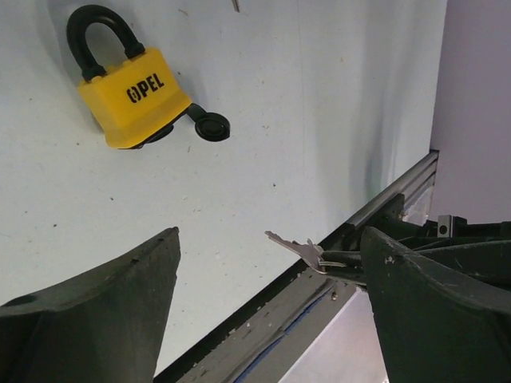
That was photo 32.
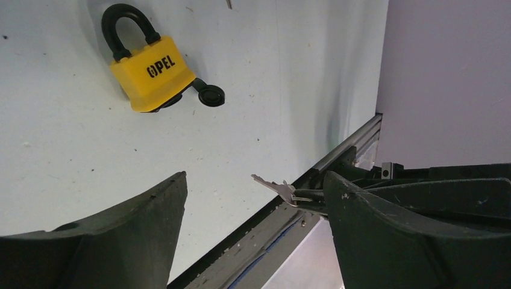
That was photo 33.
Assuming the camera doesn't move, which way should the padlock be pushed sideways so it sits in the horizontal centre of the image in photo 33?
right
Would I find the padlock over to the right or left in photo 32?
left
